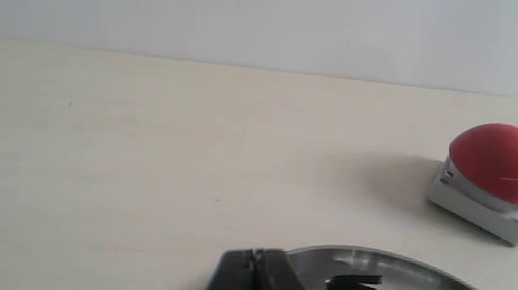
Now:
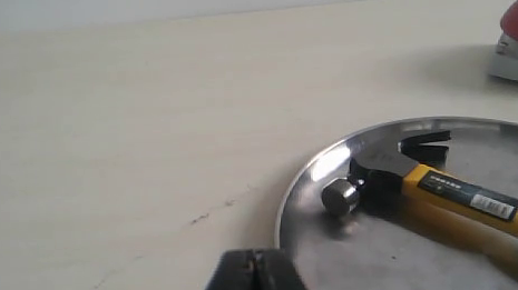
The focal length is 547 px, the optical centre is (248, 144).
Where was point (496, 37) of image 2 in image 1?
[442, 155]
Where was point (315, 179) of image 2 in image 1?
out of view
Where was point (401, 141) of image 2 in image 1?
[331, 278]
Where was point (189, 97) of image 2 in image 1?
[110, 162]
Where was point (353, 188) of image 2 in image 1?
out of view
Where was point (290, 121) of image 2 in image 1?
[215, 217]
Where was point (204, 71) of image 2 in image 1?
[133, 130]
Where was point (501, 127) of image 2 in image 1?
[433, 275]
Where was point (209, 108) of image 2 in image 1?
[130, 181]
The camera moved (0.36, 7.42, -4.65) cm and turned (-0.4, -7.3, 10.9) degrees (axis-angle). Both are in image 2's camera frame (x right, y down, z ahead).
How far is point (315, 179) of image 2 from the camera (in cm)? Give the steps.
Match in image 1: out of view, so can't triangulate
Depth ≈ 39.7 cm
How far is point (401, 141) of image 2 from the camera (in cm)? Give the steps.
Match in image 1: (331, 278)
Lens distortion: small
Corrected for the turn = (331, 278) rotated by (0.4, 7.3, -10.9) degrees = (428, 253)
Parallax in y = 253 - 141 = 112 px
Pixels from centre = 253 - 144 = 109 px
Depth = (focal length × move down - pixels from centre × move ahead) / parallax = (547 × 7.42 - 109 × (-4.65)) / 112 = (4058.74 - (-506.85)) / 112 = 4565.59 / 112 = 40.8 cm
